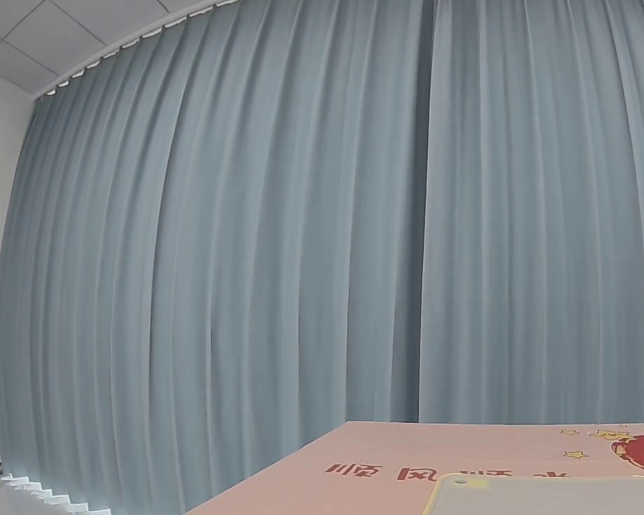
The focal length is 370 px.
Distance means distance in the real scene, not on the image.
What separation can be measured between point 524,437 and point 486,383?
60.1 cm

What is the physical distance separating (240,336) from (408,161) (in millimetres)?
921

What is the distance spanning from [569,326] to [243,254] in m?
1.269

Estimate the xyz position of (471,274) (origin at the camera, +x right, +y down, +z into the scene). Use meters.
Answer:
(0.502, 0.047, 1.188)

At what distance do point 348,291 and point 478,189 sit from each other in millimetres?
589

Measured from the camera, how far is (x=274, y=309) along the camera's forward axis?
146.2 cm

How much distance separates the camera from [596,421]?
881mm

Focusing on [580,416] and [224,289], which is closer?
[580,416]

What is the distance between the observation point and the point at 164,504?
4.691 ft

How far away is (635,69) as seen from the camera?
115.4cm

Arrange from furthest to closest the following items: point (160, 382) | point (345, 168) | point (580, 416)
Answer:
point (160, 382), point (345, 168), point (580, 416)

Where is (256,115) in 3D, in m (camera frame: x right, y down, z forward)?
(-0.308, -0.637, 1.717)

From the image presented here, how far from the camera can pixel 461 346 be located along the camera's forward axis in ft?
3.737

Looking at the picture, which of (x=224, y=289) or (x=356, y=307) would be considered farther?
(x=224, y=289)

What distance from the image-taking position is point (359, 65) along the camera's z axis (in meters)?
1.578

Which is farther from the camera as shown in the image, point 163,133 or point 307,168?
point 163,133

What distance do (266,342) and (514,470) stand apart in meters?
1.172

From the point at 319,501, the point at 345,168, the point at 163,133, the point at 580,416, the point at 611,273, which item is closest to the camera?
the point at 319,501

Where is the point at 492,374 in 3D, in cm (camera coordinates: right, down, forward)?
(55.0, 37.4, 106.8)

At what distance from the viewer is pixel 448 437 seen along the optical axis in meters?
0.548

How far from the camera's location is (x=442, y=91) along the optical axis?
4.554ft

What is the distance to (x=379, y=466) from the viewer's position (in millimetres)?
421

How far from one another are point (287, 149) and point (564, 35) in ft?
4.232
